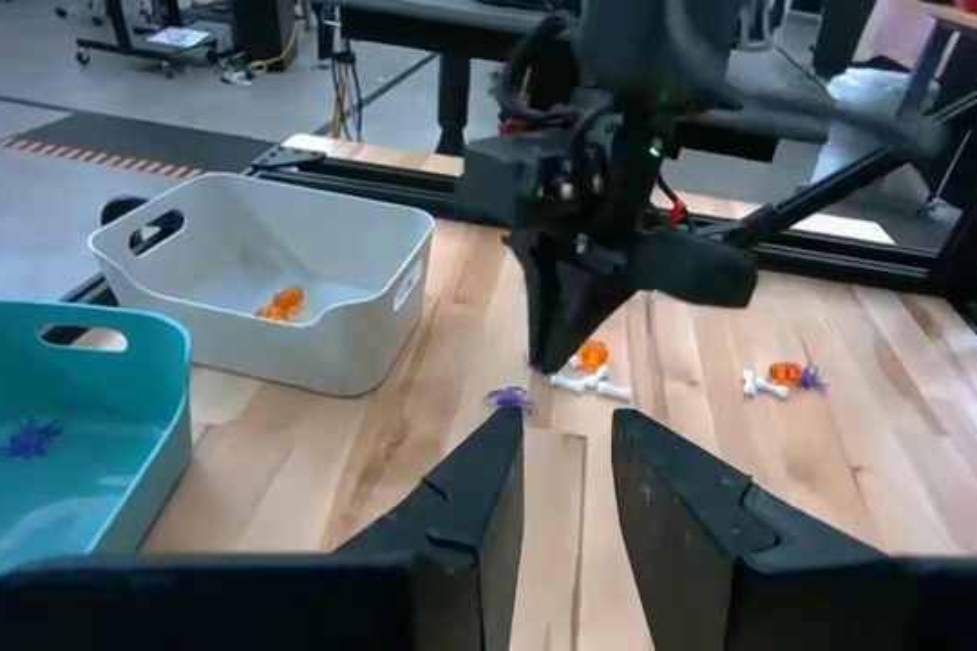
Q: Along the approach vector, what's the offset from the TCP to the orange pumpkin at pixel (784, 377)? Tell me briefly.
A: 312 mm from the fingertips.
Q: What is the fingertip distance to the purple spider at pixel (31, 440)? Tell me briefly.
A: Close to 358 mm.
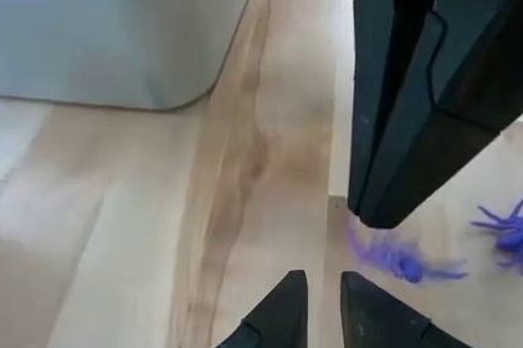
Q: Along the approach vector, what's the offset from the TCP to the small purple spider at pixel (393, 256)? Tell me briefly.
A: 31 mm from the fingertips.
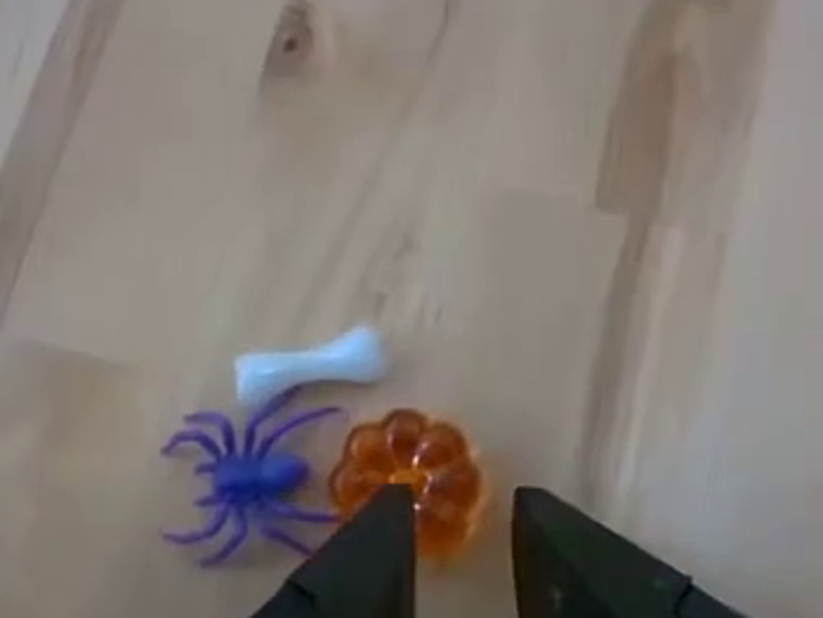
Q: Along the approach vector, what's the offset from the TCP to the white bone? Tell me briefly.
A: 25 mm from the fingertips.
